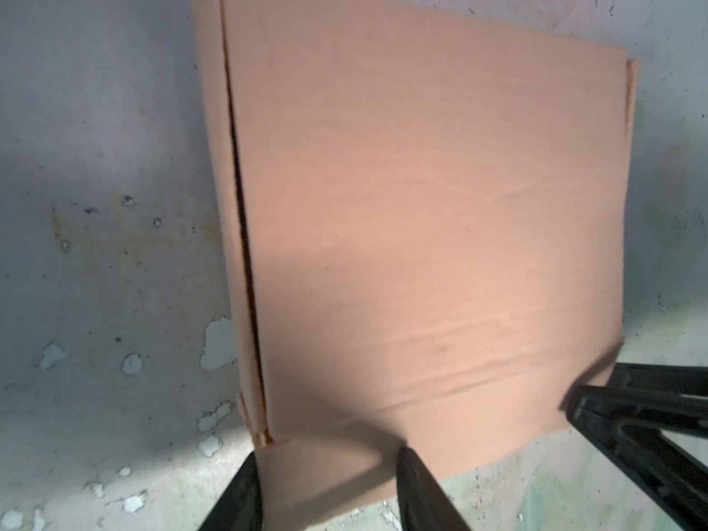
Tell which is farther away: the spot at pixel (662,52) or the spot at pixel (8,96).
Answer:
spot at pixel (662,52)
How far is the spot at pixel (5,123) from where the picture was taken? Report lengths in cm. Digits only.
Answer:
8.7
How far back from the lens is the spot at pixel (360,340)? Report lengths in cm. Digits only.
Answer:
8.3
